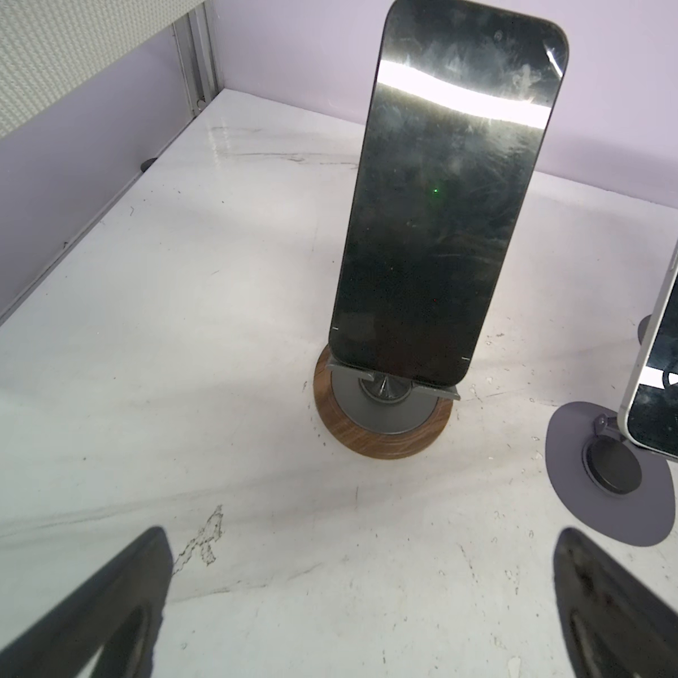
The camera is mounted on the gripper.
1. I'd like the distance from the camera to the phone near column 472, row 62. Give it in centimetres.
14.7
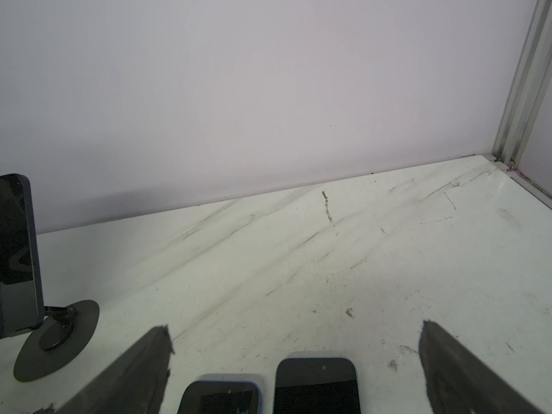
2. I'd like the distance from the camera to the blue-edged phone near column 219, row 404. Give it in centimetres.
21.9
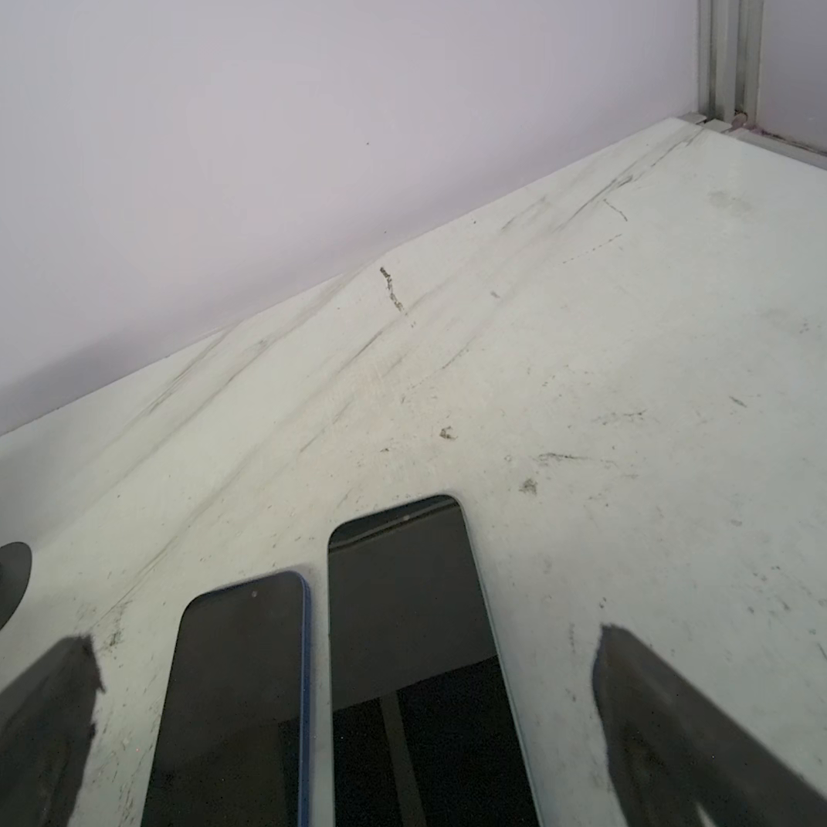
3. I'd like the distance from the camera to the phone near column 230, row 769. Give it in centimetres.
20.8
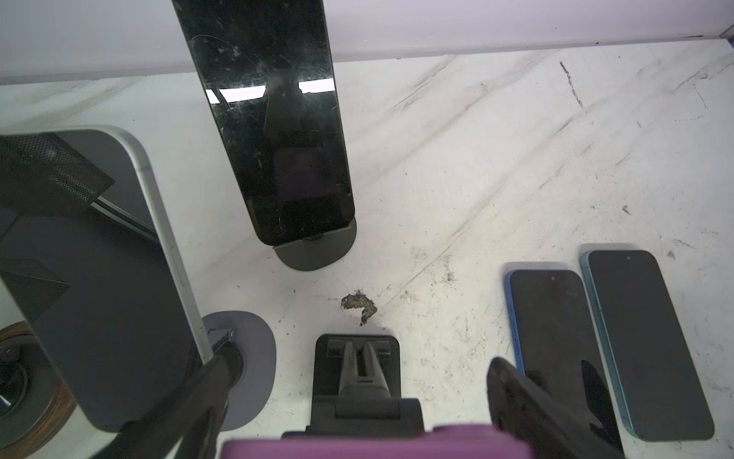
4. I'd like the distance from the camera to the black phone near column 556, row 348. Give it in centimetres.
22.2
